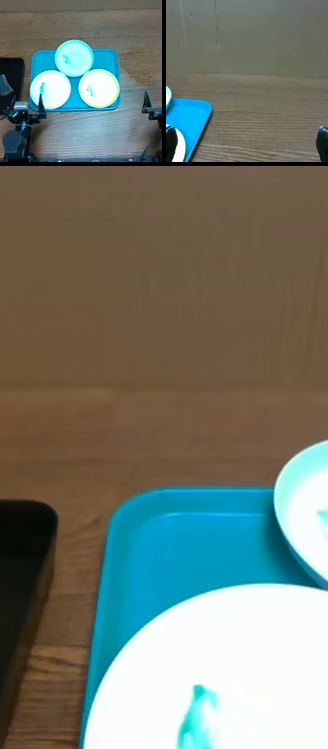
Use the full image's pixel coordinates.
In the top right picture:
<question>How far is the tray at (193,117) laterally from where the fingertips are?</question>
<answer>Left: 5.3 in.</answer>
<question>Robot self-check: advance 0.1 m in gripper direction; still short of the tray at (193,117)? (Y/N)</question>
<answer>Y.</answer>
